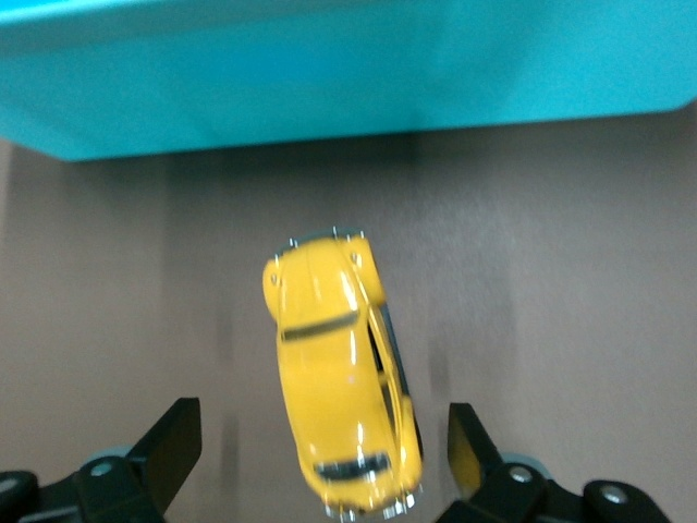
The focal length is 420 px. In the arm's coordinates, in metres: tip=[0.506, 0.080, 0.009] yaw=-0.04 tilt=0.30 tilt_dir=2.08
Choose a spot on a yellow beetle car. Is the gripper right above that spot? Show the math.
Yellow beetle car: at (350, 409)
Going straight down, the gripper lands at: (325, 425)
Offset right in the picture ~ 0.014 m
Offset up in the picture ~ 0.011 m
Picture right, in the arm's axes = (cos(yaw), sin(yaw)) = (cos(-0.04), sin(-0.04)) = (0.999, -0.040)
Picture up, in the arm's axes = (-sin(yaw), cos(yaw)) = (0.040, 0.999)
Move = offset right * picture right + offset up * picture up = 0.014 * (0.999, -0.040) + 0.011 * (0.040, 0.999) = (0.014, 0.010) m
New position = tip + move = (0.506, 0.080) + (0.014, 0.010) = (0.520, 0.090) m
Distance to move = sqrt(0.014**2 + 0.010**2) = 0.017 m
Lined up (within 0.02 m)? 0.017 < 0.02, so yes
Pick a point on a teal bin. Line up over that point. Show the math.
Teal bin: at (105, 78)
Going straight down, the gripper lands at: (325, 425)
Offset right in the picture ~ -0.060 m
Offset up in the picture ~ 0.120 m
Picture right, in the arm's axes = (cos(yaw), sin(yaw)) = (cos(-0.04), sin(-0.04)) = (0.999, -0.040)
Picture up, in the arm's axes = (-sin(yaw), cos(yaw)) = (0.040, 0.999)
Move = offset right * picture right + offset up * picture up = -0.060 * (0.999, -0.040) + 0.120 * (0.040, 0.999) = (-0.055, 0.122) m
New position = tip + move = (0.506, 0.080) + (-0.055, 0.122) = (0.451, 0.202) m
Distance to move = sqrt((-0.055)**2 + 0.122**2) = 0.134 m
Already lined up (within 0.02 m)? 0.134 >= 0.02, so no
